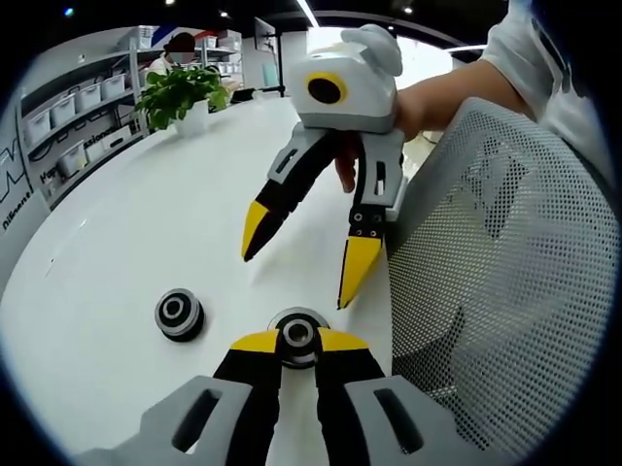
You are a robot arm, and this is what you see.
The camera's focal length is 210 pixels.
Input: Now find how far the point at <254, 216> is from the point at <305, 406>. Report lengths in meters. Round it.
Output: 0.15 m
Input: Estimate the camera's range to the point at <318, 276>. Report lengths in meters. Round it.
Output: 0.18 m
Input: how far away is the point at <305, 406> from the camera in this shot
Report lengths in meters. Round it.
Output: 0.10 m
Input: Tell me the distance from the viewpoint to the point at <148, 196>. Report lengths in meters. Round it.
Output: 0.30 m
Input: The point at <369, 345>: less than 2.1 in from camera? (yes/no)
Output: no
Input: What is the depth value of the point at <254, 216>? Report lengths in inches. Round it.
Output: 6 in
